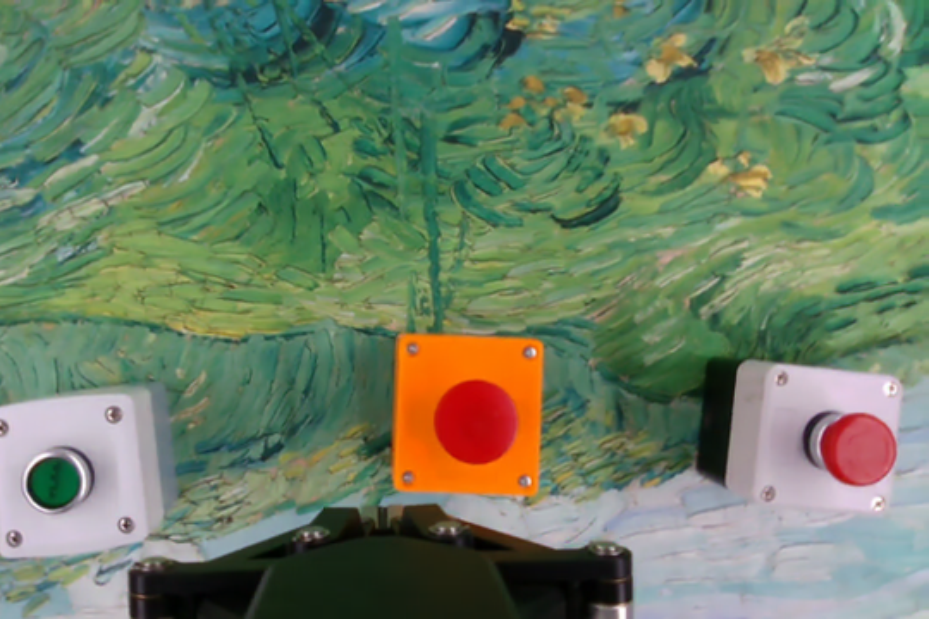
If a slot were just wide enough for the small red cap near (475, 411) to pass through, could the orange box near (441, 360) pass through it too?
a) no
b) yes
a
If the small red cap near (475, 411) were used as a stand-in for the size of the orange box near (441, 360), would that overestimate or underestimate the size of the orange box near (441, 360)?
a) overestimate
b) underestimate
b
